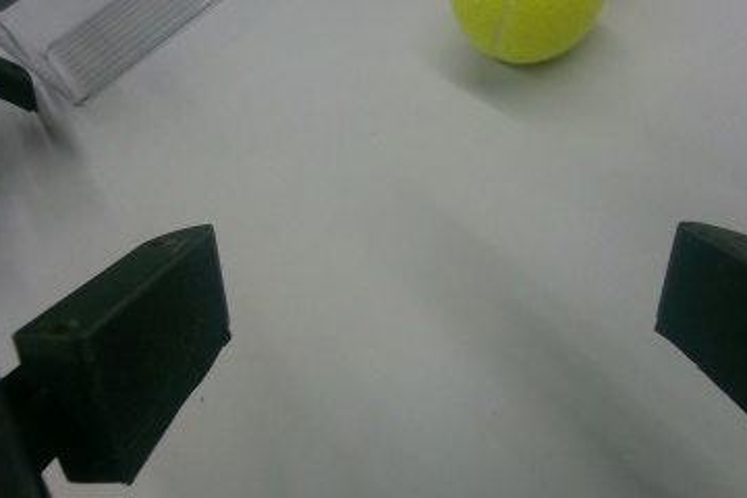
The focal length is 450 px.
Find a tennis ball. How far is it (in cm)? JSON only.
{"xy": [521, 32], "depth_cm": 17.7}
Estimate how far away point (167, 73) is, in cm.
28.7
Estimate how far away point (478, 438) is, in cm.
14.6
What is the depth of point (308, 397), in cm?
16.7
